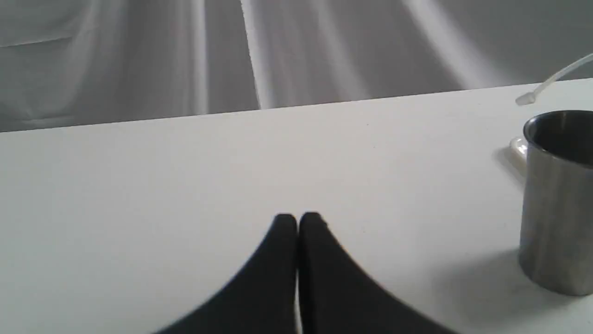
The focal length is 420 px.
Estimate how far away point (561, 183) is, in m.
0.279
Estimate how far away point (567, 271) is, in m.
0.306
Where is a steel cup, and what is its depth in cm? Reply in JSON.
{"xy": [554, 203], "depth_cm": 29.1}
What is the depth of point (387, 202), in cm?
44.1
